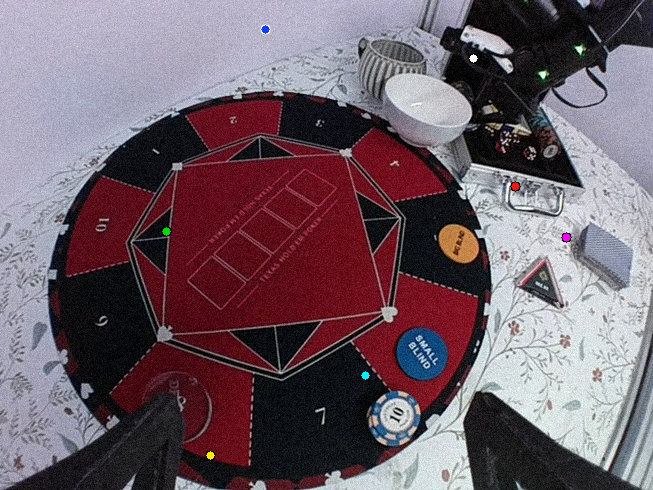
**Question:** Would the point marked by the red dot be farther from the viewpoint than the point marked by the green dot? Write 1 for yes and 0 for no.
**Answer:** 1

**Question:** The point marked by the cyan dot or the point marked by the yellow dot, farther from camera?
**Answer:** That's the point marked by the cyan dot.

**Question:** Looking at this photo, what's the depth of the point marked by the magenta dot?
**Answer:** 39.2 cm.

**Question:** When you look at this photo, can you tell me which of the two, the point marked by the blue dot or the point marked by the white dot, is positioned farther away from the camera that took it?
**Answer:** The point marked by the blue dot is further.

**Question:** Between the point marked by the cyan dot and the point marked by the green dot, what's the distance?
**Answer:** About 23.9 cm apart.

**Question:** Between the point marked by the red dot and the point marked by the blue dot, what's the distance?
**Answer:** It comes to 43.5 cm.

